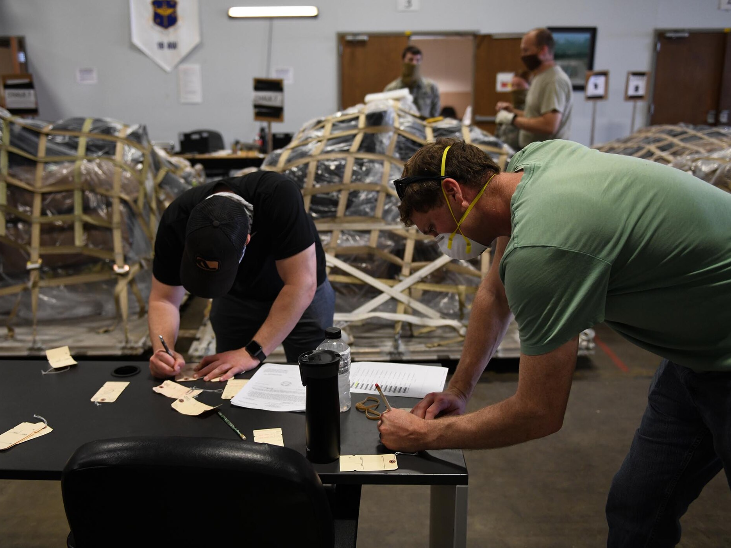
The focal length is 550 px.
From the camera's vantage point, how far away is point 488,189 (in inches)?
50.1

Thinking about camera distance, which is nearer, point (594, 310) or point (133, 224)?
point (594, 310)

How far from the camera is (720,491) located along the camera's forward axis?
2.33m

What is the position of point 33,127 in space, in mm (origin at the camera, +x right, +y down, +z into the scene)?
(-2218, -976, 3646)

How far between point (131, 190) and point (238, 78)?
4.46 metres

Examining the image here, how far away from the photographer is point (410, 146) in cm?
382

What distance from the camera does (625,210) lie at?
1.06 meters

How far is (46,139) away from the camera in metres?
3.64

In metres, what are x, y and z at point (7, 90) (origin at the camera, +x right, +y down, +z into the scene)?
(-2.78, -1.43, 4.24)

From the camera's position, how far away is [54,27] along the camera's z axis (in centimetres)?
738

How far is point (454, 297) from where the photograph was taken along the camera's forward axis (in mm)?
3653

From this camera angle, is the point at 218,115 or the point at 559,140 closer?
the point at 559,140

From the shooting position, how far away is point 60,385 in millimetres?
1609

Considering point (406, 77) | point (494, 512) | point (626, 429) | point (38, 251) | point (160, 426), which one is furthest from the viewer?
point (406, 77)

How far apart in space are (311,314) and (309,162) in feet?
5.96

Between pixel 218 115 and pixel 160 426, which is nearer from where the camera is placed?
pixel 160 426

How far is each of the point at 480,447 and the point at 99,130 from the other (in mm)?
3598

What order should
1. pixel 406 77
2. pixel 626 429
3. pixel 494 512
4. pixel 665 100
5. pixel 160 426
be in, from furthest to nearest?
pixel 665 100 > pixel 406 77 > pixel 626 429 > pixel 494 512 > pixel 160 426

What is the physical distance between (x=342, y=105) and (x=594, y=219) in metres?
6.96

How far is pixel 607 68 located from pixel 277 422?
7.73 metres

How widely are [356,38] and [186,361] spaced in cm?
553

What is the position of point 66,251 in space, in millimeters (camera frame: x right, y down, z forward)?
(-1883, -140, 3441)

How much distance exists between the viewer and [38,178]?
3.53m
